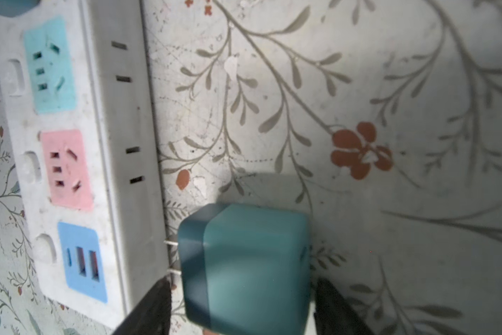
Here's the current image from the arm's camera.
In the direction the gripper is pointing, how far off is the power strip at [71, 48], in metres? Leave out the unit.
0.042
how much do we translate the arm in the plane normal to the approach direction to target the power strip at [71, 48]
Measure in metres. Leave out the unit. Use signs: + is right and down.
-0.067, -0.081
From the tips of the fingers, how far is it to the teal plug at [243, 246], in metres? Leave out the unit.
0.028
